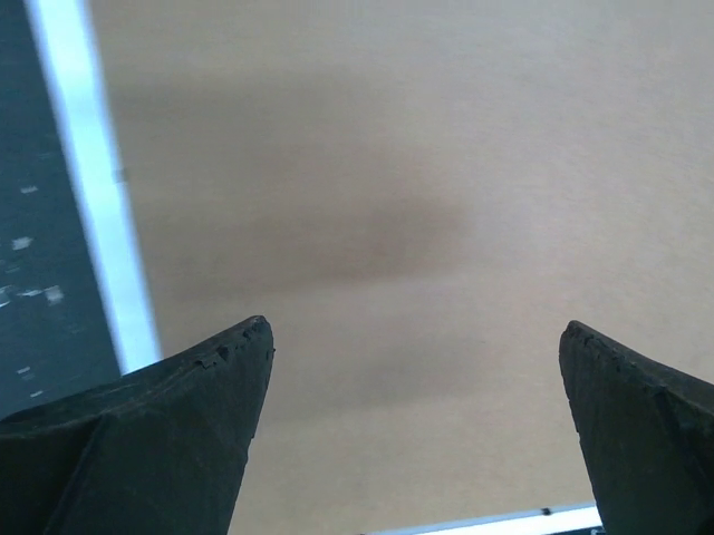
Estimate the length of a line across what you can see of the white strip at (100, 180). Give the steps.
Physical size ≈ 1.8 cm
Opposite edges: (73, 187), (119, 176)
Size in pixels = √((119 - 73)² + (187 - 176)²) = 47 px
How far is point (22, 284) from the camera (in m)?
0.195
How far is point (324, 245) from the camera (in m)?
0.200
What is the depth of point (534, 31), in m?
0.187
